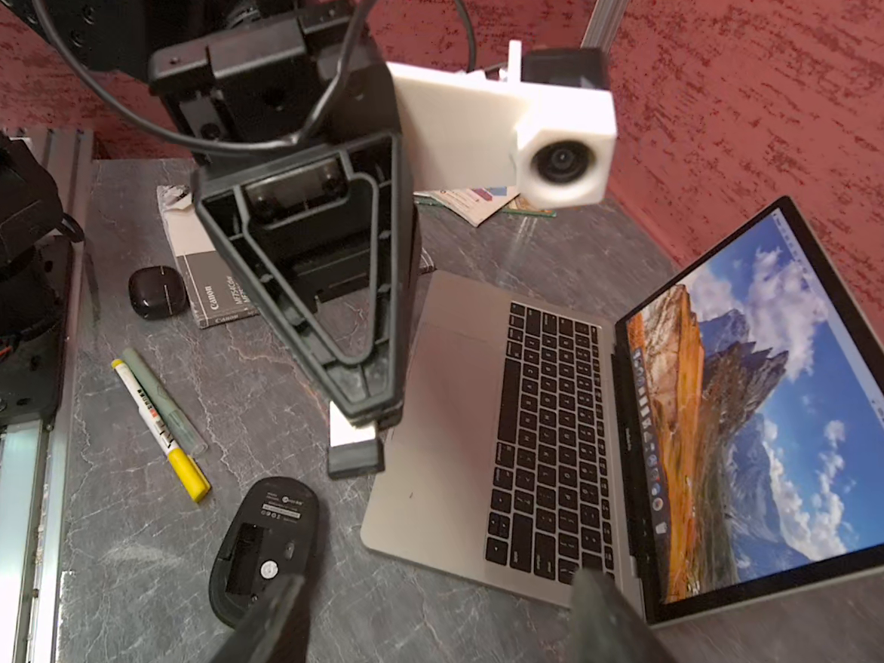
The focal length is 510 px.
<question>For a robot that picked up the wireless mouse receiver at 355,452, which way would it carry it to reach the laptop at 548,421, left or right in the frame?</question>
<answer>Right</answer>
<question>With respect to the wireless mouse receiver at 355,452, where is the laptop at 548,421 in depth from the camera: farther or closer?</question>
<answer>Farther</answer>
